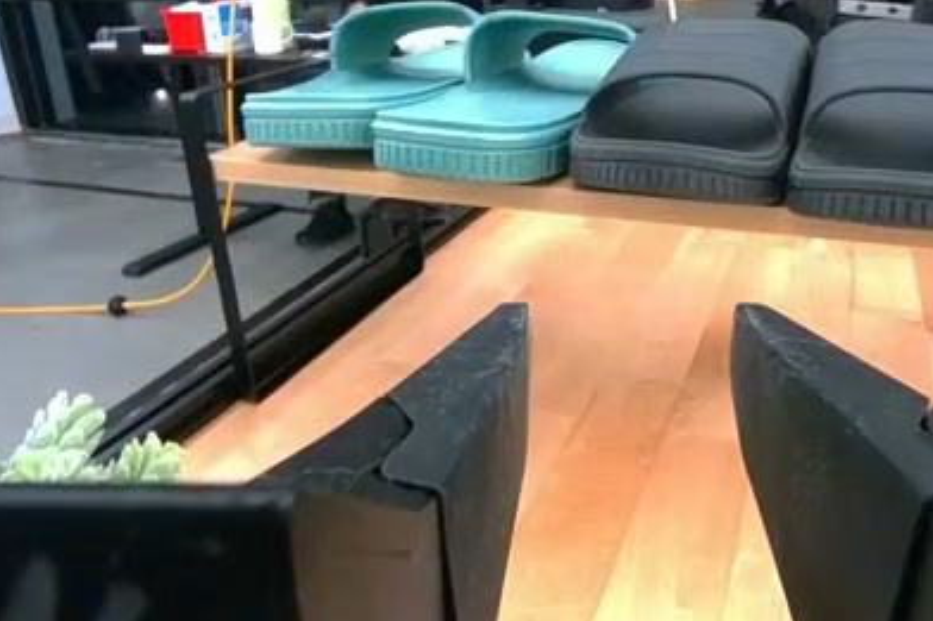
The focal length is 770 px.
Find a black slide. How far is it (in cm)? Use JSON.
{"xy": [684, 136], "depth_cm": 30.4}
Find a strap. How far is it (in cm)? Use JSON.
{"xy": [365, 32], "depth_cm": 47.4}
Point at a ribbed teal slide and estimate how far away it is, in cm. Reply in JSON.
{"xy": [317, 113], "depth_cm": 35.9}
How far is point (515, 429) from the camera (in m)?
0.085
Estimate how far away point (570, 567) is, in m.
0.318
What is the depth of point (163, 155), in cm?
413.8
